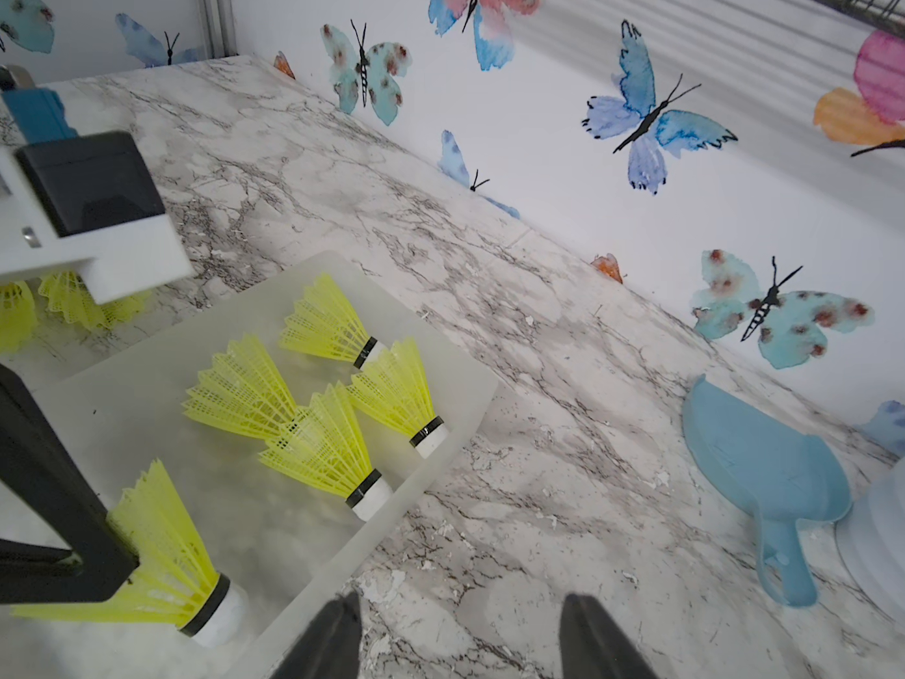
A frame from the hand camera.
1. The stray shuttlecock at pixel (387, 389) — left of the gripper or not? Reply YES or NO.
YES
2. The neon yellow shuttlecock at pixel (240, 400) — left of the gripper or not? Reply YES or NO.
YES
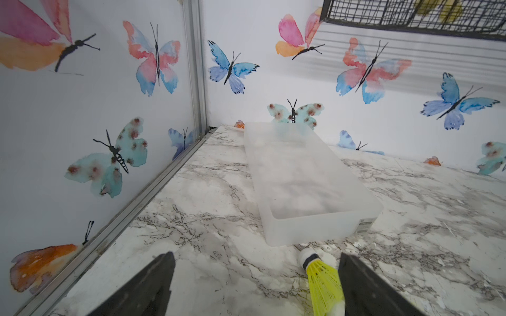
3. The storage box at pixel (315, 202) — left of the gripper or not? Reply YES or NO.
NO
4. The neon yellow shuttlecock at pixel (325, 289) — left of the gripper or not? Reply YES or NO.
NO
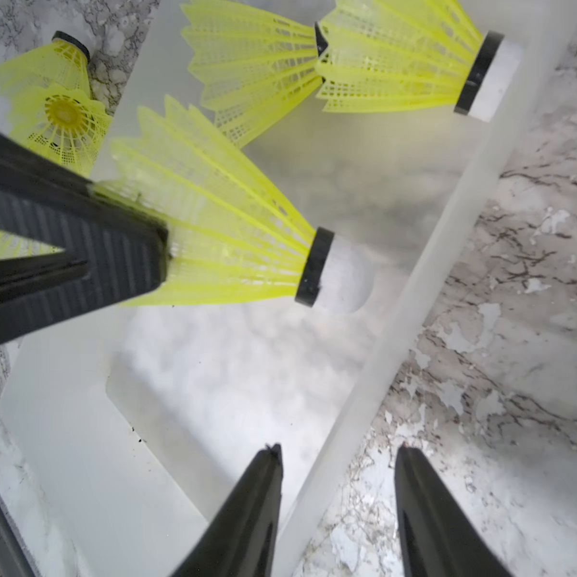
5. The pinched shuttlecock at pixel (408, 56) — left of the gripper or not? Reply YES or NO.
NO
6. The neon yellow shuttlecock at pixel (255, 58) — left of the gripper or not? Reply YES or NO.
YES
